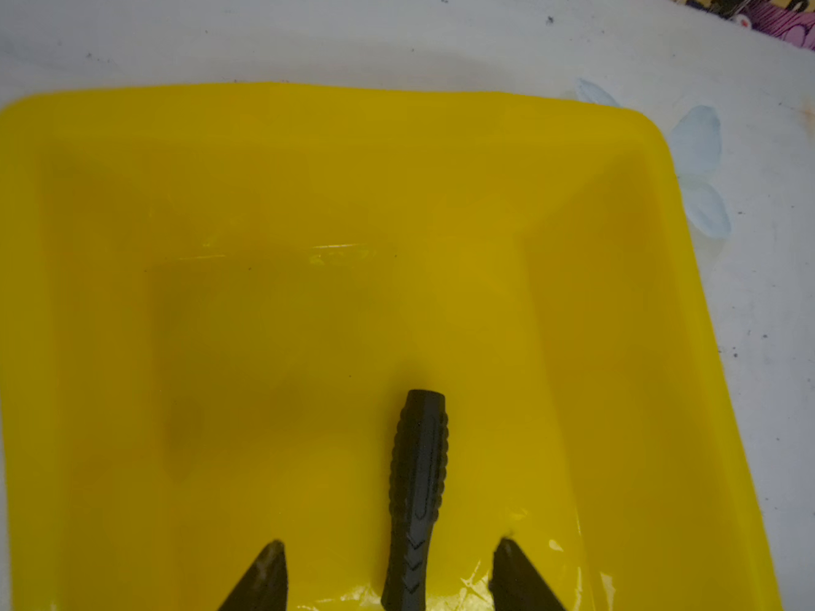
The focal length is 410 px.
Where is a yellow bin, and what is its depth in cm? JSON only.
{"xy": [266, 257], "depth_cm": 16.4}
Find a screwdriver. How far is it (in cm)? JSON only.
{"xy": [421, 433], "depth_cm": 15.5}
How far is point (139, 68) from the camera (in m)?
0.169
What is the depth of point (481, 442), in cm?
17.7
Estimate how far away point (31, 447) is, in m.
0.079
